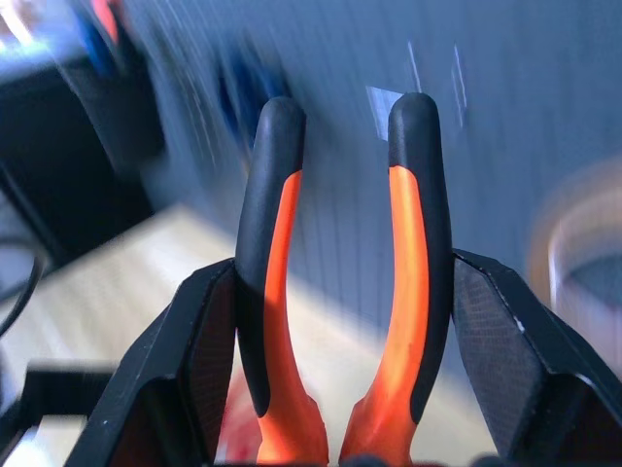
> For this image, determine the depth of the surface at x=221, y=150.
41.5 centimetres
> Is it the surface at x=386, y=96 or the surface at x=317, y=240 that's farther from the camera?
the surface at x=317, y=240
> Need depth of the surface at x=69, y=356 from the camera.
45.2 centimetres
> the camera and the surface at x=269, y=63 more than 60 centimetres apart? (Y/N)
N
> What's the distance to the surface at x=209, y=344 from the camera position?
7.3 centimetres
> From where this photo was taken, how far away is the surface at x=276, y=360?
8.7 centimetres
